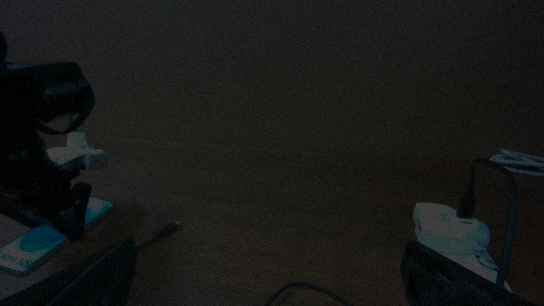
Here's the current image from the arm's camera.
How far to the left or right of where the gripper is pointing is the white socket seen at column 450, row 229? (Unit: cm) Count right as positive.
19.9

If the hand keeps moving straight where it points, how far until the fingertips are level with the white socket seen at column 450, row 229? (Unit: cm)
16.9

